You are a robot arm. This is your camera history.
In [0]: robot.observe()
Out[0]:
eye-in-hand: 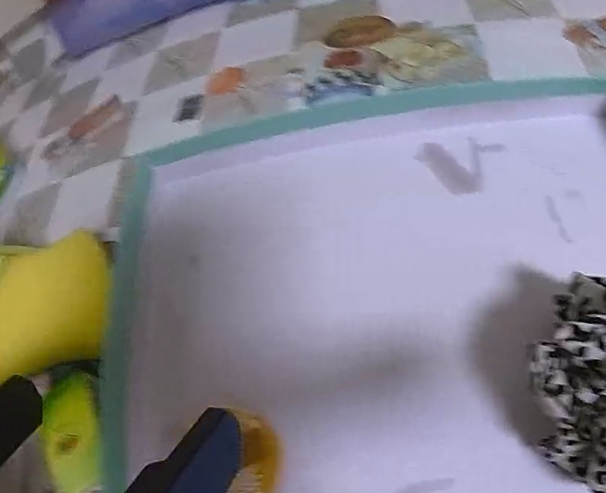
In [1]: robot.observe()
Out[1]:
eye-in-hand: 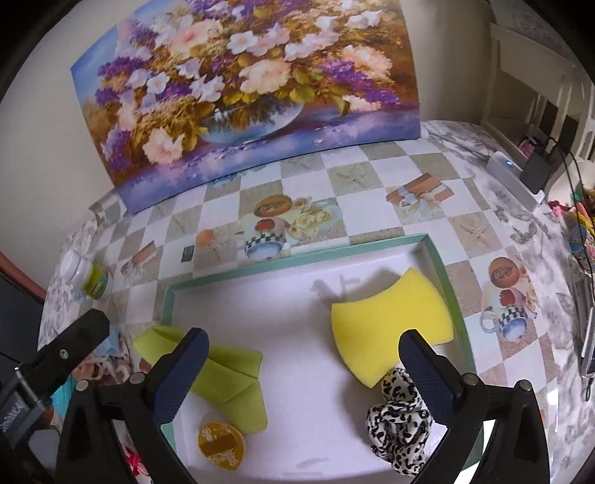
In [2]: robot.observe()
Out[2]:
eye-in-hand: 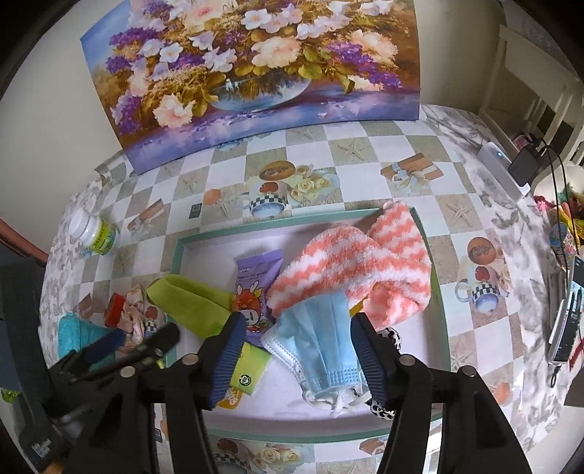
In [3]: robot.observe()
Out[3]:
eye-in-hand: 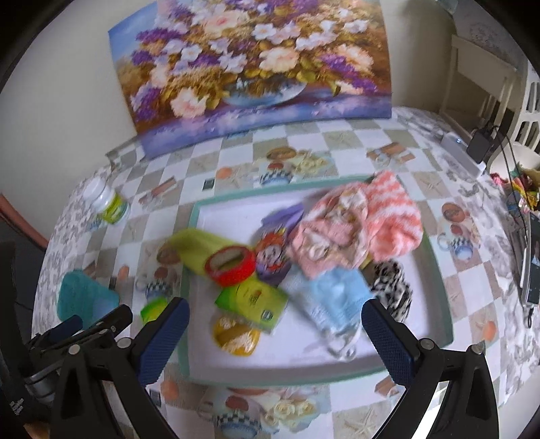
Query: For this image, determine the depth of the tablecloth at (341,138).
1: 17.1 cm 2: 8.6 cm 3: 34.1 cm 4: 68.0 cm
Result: 3
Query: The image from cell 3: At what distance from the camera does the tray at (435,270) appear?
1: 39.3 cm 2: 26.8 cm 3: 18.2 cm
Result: 3
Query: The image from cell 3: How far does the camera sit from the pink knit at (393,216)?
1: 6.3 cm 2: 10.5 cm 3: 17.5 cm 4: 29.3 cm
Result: 3
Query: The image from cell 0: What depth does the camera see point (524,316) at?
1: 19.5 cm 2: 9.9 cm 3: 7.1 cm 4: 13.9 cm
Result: 1
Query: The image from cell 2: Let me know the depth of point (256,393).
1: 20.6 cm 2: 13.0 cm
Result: 1
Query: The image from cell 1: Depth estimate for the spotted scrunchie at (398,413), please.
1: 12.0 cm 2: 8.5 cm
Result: 1
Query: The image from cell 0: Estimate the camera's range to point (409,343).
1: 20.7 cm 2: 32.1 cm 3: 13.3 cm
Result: 1
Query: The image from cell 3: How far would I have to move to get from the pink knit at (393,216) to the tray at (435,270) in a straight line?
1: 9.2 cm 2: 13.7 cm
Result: 1
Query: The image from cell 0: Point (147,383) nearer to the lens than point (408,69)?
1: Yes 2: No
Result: 1
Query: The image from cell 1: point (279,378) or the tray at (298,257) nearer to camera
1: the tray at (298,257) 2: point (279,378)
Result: 2
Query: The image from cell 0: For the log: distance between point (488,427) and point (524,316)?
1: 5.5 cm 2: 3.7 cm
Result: 1
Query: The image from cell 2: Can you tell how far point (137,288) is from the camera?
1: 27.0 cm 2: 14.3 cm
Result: 1
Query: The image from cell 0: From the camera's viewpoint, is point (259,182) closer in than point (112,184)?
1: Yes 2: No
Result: 1
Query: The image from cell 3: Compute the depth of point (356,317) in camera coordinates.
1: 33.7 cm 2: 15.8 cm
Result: 2
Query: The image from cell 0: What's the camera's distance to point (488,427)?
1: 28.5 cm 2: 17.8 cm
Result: 2
